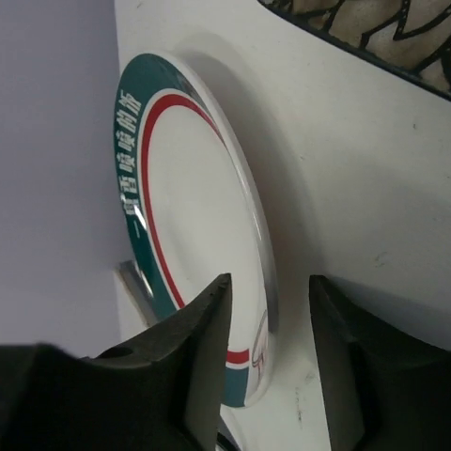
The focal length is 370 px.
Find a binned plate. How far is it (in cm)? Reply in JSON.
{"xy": [195, 223], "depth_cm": 21.4}
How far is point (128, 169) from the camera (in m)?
0.264
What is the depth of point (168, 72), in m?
0.166
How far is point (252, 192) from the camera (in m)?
0.133
